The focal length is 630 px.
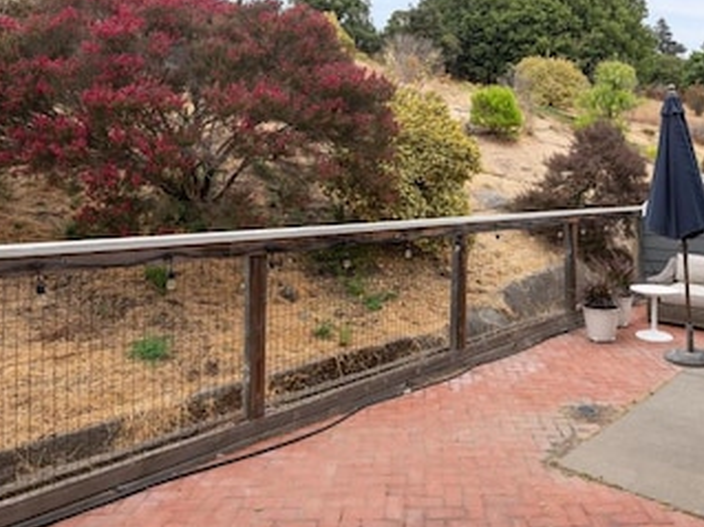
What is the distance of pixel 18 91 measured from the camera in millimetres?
5287

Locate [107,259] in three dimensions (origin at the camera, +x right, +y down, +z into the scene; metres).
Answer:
(-1.10, -0.04, 3.07)

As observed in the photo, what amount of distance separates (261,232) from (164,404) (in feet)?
5.38

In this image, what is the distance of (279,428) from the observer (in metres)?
3.80

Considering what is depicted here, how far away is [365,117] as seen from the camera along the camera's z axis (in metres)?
5.80

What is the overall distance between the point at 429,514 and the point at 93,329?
11.7 ft

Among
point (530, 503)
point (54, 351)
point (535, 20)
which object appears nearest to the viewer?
point (530, 503)

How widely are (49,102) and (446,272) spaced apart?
14.3 feet

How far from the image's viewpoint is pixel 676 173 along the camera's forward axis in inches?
188

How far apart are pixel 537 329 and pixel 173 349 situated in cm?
304

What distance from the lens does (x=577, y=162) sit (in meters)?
8.20

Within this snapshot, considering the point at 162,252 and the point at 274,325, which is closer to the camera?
the point at 162,252

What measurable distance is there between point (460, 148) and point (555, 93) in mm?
11868

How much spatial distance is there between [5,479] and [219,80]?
3426 millimetres

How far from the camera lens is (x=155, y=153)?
5.16 meters

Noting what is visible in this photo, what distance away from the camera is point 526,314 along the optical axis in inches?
276

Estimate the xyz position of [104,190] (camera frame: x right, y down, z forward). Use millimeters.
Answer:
(-1949, -617, 5301)

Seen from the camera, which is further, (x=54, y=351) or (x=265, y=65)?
(x=265, y=65)

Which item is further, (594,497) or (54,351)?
(54,351)

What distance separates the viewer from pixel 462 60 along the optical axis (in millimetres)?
21658

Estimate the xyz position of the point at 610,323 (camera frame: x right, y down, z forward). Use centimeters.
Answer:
(228, 51, 540)

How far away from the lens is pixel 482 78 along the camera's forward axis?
21.4 metres

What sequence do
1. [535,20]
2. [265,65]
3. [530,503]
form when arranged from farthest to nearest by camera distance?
[535,20] → [265,65] → [530,503]
